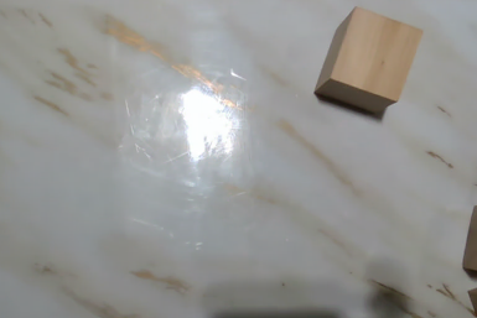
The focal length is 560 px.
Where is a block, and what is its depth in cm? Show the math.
Location: (376, 42)
Edge pixels: (330, 48), (406, 74)
Size in pixels = √((406 − 330)² + (74 − 48)²) = 80 px
True size ≈ 5.5 cm
Distance = focal length × true size / size in pixels = 560 × 5.5 / 80 = 38.5 cm
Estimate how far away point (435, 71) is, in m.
0.422
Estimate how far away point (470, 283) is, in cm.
42.5
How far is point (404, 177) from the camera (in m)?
0.424
